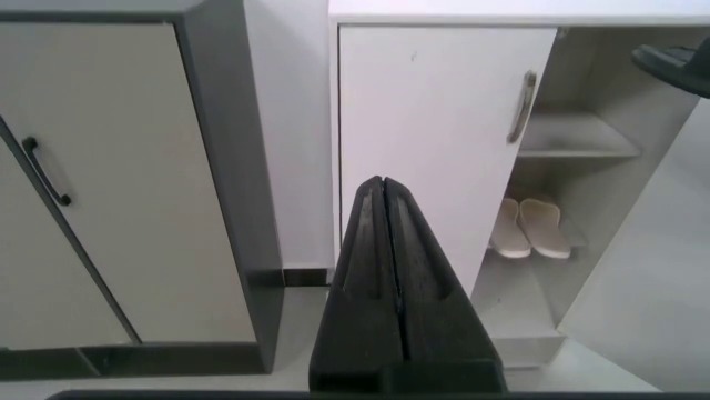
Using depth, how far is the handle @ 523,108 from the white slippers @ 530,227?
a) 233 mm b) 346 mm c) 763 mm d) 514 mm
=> b) 346 mm
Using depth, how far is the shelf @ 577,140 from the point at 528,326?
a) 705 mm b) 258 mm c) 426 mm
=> c) 426 mm
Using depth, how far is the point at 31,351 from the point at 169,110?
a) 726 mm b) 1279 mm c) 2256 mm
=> a) 726 mm
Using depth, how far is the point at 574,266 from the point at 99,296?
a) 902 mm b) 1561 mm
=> a) 902 mm
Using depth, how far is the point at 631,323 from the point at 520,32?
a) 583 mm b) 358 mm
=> a) 583 mm
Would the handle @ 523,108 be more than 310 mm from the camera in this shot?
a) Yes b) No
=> a) Yes
